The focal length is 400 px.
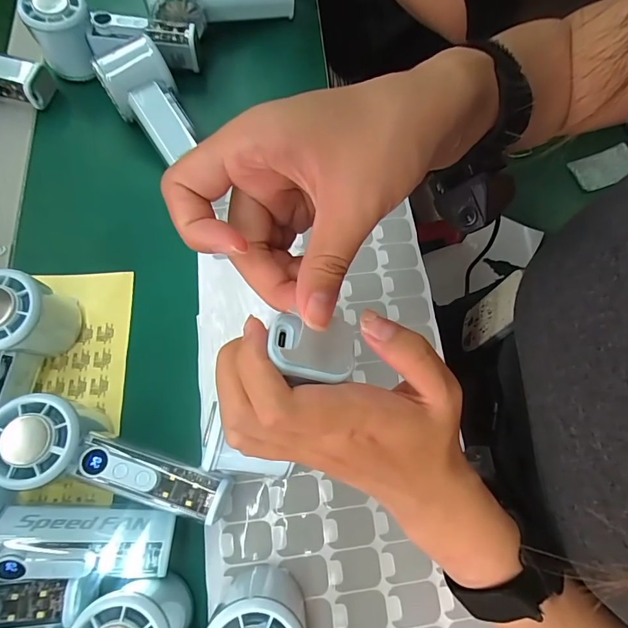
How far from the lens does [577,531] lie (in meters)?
0.204

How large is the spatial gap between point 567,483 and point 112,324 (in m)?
0.344

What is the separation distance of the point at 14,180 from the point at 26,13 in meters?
0.177

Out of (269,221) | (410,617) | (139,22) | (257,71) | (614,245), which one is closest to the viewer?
(269,221)

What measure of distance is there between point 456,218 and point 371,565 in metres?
0.242

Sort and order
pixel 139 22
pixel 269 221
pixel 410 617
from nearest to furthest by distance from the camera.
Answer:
pixel 269 221 → pixel 410 617 → pixel 139 22

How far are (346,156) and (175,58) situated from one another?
35.5 centimetres

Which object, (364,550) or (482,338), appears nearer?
(364,550)

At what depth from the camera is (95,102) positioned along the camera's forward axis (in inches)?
16.70

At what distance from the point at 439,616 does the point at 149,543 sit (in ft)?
0.662

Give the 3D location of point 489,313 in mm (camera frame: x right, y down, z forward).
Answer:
(186, 0, 413)

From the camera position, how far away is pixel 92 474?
0.834 feet

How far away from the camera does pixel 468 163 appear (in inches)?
9.14

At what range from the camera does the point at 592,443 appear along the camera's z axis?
199 millimetres

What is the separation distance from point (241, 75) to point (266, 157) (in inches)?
14.21

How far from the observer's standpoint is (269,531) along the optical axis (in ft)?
0.921

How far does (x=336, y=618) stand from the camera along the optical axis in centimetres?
26.2

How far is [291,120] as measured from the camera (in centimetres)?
15.2

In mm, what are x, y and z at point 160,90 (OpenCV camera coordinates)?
(-139, -203, 371)

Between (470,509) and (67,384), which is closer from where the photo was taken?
(470,509)

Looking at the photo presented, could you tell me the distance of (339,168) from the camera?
153 millimetres

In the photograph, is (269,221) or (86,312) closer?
(269,221)

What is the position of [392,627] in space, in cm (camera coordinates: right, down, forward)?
(5.3, 21.3, 26.1)
